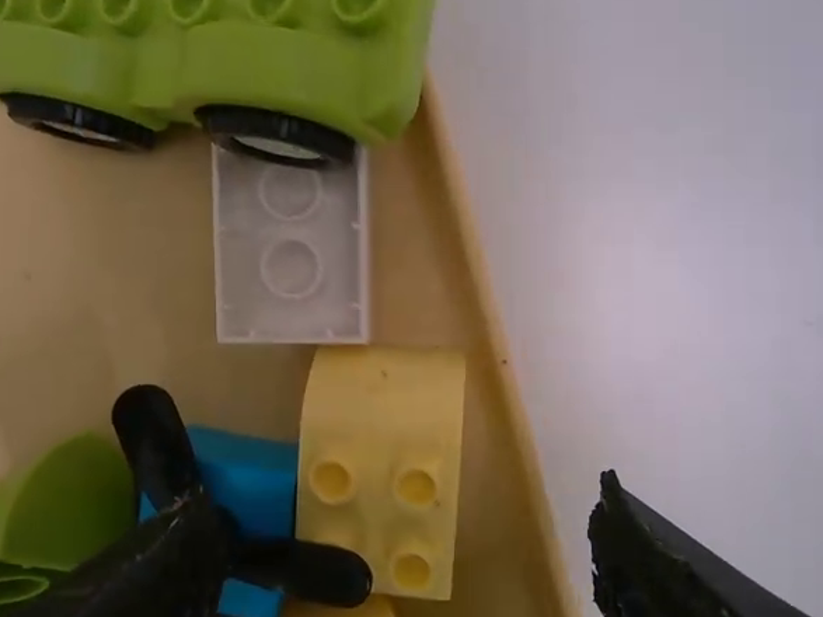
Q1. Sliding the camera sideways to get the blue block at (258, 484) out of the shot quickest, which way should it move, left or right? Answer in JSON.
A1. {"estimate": "right"}

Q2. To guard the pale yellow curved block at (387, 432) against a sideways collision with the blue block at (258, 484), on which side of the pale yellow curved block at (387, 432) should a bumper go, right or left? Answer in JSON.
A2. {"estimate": "left"}

